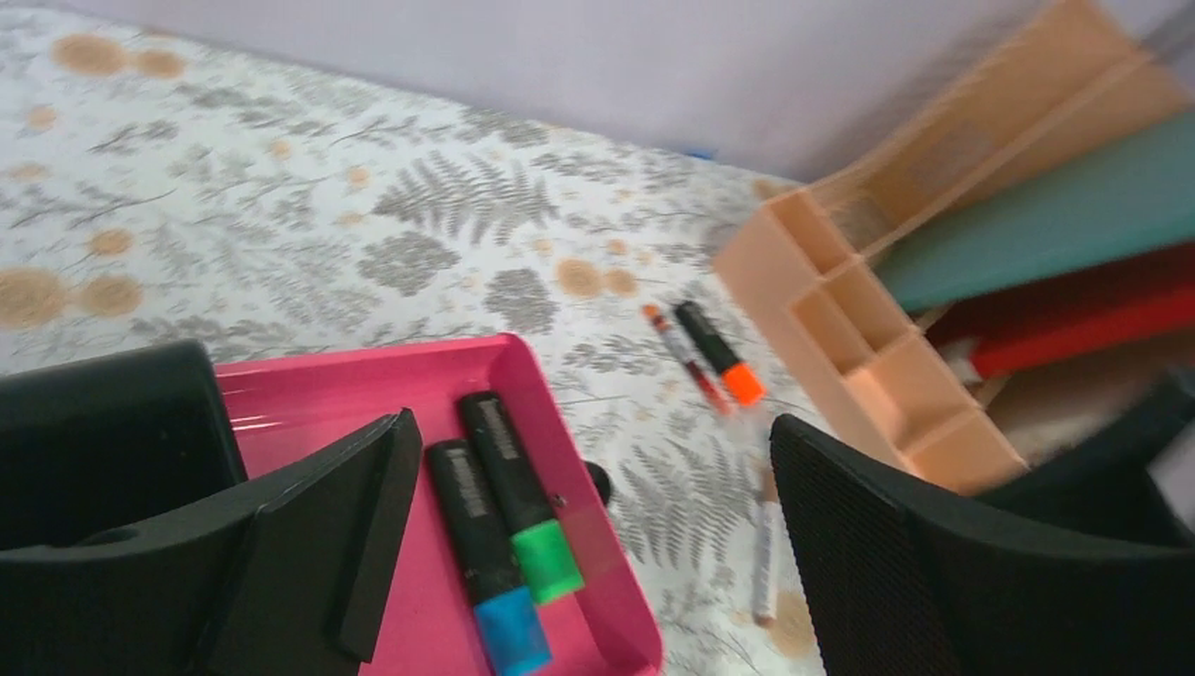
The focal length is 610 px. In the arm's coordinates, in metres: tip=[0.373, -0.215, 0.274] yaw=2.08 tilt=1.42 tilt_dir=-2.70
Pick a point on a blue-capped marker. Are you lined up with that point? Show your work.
Blue-capped marker: pixel (486, 562)
Where the gripper would land if lowered straight down: (463, 539)
Offset right in the picture ≈ 0.010 m
Offset up in the picture ≈ -0.009 m
Picture right, in the arm's axes = (cos(yaw), sin(yaw)) = (cos(2.08), sin(2.08)) = (-0.487, 0.873)
Picture up, in the arm's axes = (-sin(yaw), cos(yaw)) = (-0.873, -0.487)
Move = offset right · picture right + offset up · picture up = 0.010 · (-0.487, 0.873) + (-0.009) · (-0.873, -0.487) = (0.003, 0.013) m
Goal = tip + move = (0.373, -0.215) + (0.003, 0.013) = (0.376, -0.202) m
Length of the move = √(0.003² + 0.013²) = 0.013 m
Lined up (within 0.02 m)? 0.013 < 0.02, so yes
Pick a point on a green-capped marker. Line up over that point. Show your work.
Green-capped marker: pixel (524, 500)
Where the gripper would land if lowered straight down: (463, 539)
Offset right in the picture ≈ 0.027 m
Offset up in the picture ≈ 0.022 m
Picture right, in the arm's axes = (cos(yaw), sin(yaw)) = (cos(2.08), sin(2.08)) = (-0.487, 0.873)
Picture up, in the arm's axes = (-sin(yaw), cos(yaw)) = (-0.873, -0.487)
Move = offset right · picture right + offset up · picture up = 0.027 · (-0.487, 0.873) + 0.022 · (-0.873, -0.487) = (-0.032, 0.013) m
Goal = tip + move = (0.373, -0.215) + (-0.032, 0.013) = (0.341, -0.202) m
Length of the move = √((-0.032)² + 0.013²) = 0.035 m
Lined up already (within 0.02 m)? 0.035 ≥ 0.02, so no
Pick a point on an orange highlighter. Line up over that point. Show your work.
Orange highlighter: pixel (722, 361)
Where the gripper would land if lowered straight down: (463, 539)
Offset right in the picture ≈ 0.226 m
Offset up in the picture ≈ 0.195 m
Picture right, in the arm's axes = (cos(yaw), sin(yaw)) = (cos(2.08), sin(2.08)) = (-0.487, 0.873)
Picture up, in the arm's axes = (-sin(yaw), cos(yaw)) = (-0.873, -0.487)
Move = offset right · picture right + offset up · picture up = 0.226 · (-0.487, 0.873) + 0.195 · (-0.873, -0.487) = (-0.280, 0.102) m
Goal = tip + move = (0.373, -0.215) + (-0.280, 0.102) = (0.093, -0.113) m
Length of the move = √((-0.280)² + 0.102²) = 0.298 m
Lined up already (within 0.02 m)? 0.298 ≥ 0.02, so no
